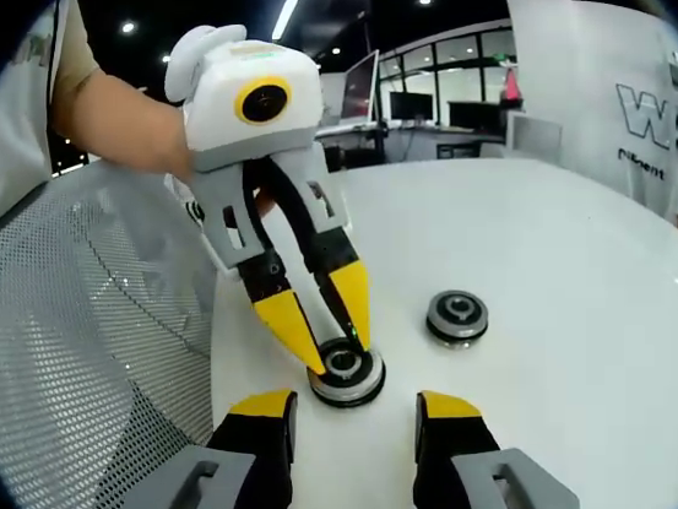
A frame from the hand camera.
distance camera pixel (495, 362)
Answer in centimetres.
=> 13.2
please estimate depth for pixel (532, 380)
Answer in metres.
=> 0.112
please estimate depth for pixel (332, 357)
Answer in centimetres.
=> 13.2
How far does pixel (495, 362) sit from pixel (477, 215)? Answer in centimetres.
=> 25.5
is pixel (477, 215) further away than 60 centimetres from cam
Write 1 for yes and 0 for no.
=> 0
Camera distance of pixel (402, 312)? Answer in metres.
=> 0.186
